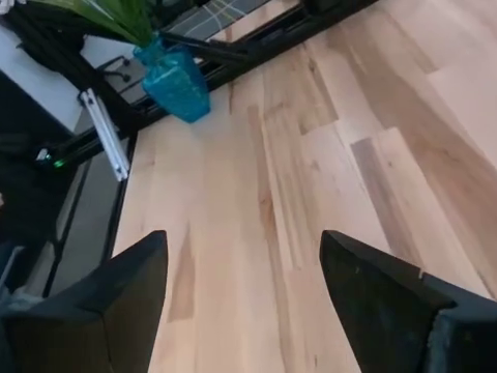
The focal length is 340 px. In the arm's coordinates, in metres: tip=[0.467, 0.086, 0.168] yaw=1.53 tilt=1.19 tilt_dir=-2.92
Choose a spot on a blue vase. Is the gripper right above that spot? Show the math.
Blue vase: at (173, 82)
Spot straight below the gripper: (379, 371)
Offset right in the image ≈ -0.143 m
Offset up in the image ≈ 0.358 m
Image right, in the arm's axes = (cos(yaw), sin(yaw)) = (cos(1.53), sin(1.53)) = (0.041, 0.999)
Image up, in the arm's axes = (-sin(yaw), cos(yaw)) = (-0.999, 0.041)
Move = offset right · image right + offset up · image up = -0.143 · (0.041, 0.999) + 0.358 · (-0.999, 0.041) = (-0.364, -0.128) m
Goal = tip + move = (0.467, 0.086) + (-0.364, -0.128) = (0.103, -0.042) m
Length of the move = √((-0.364)² + (-0.128)²) = 0.386 m
Lined up (within 0.02 m)? 0.386 ≥ 0.02, so no
